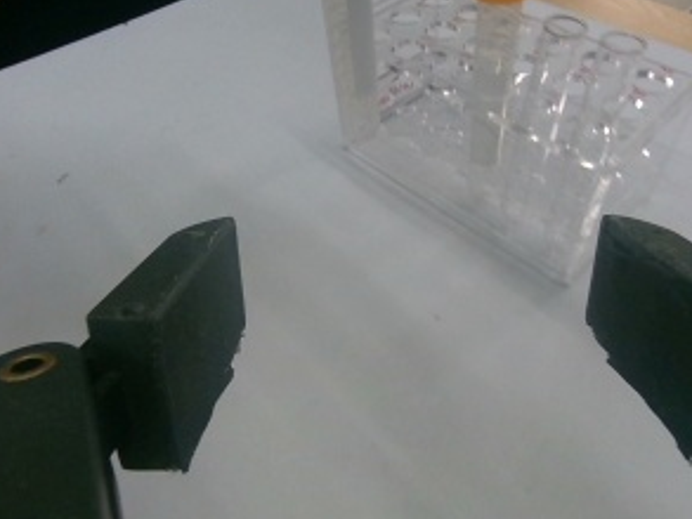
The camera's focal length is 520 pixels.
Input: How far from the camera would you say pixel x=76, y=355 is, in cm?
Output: About 7.1 centimetres.
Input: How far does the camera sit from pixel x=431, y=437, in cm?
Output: I'd say 19.5 centimetres.
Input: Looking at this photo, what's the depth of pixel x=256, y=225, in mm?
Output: The camera is 274 millimetres from pixel x=256, y=225.
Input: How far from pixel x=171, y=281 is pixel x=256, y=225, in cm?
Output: I get 19.8 centimetres.
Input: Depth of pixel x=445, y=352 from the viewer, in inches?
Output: That's 8.6 inches.
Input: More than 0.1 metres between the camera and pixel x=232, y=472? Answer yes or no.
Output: Yes
